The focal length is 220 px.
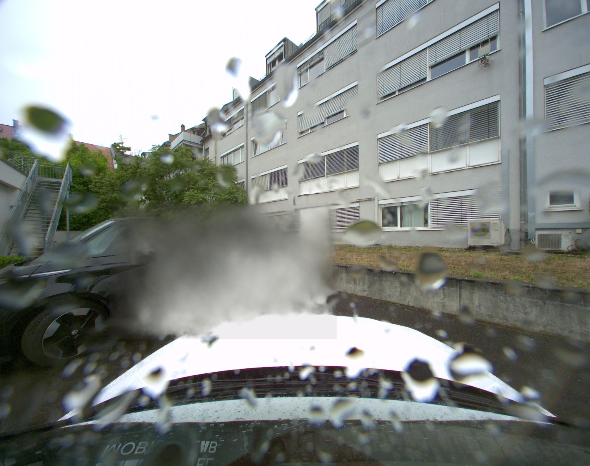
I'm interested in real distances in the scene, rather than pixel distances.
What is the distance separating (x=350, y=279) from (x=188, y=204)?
1316 cm

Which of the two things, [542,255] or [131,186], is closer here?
[542,255]

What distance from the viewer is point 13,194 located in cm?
995

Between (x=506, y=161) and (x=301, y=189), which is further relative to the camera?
(x=301, y=189)

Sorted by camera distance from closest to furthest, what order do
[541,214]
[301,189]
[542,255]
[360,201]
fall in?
[542,255]
[541,214]
[360,201]
[301,189]

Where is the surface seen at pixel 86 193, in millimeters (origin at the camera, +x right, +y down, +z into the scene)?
(-14970, -2634, 15514)

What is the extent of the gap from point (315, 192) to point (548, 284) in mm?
10928

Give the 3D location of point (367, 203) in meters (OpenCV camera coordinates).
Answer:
(3.32, -1.38, 10.78)

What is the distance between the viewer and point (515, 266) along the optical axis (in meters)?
4.40

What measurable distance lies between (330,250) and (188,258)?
5991 millimetres

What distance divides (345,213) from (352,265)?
6.83m

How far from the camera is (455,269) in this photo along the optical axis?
4.32 m

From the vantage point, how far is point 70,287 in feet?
9.04

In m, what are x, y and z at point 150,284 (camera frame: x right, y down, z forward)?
(-2.26, 0.79, 3.34)

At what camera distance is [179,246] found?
385cm

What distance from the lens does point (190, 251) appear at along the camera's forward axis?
3.77 m

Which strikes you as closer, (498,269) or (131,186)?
(498,269)

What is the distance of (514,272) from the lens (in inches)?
155

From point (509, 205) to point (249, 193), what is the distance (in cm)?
1536

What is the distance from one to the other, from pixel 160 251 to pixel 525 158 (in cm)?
1036

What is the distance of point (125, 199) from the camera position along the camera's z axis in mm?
13405

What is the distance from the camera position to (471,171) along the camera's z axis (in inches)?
314

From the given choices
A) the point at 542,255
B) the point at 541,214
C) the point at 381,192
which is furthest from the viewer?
the point at 381,192
